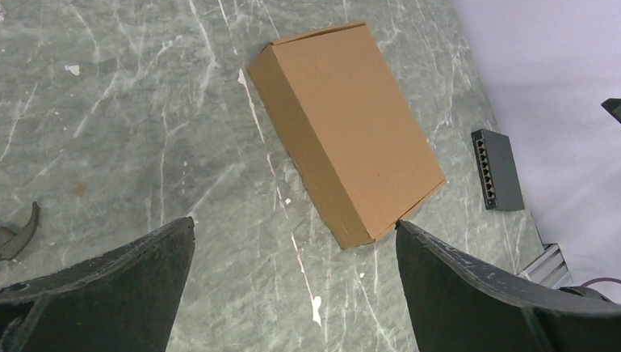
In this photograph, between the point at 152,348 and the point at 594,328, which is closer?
the point at 594,328

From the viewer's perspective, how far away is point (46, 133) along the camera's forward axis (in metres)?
0.308

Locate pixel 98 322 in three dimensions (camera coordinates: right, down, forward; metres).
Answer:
(-0.050, 0.035, 0.080)

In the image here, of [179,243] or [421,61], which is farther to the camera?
[421,61]

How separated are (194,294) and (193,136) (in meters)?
0.168

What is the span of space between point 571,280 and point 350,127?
0.710 m

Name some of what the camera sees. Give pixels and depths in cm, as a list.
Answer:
- hammer [2, 239]: 26.2 cm

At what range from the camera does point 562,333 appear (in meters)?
0.052

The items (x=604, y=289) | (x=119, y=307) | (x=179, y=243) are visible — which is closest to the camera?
(x=119, y=307)

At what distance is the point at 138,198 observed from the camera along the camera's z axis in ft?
1.103

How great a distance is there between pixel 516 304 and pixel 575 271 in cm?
92.2

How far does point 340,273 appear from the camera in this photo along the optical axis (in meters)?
0.443

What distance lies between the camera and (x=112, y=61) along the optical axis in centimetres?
35.8

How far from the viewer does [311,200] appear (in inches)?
17.69

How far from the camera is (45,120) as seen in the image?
311 millimetres

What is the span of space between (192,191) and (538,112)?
2.492ft

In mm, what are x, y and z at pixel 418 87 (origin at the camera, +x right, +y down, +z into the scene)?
(199, -162, 647)

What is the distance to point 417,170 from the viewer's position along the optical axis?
48.3 cm
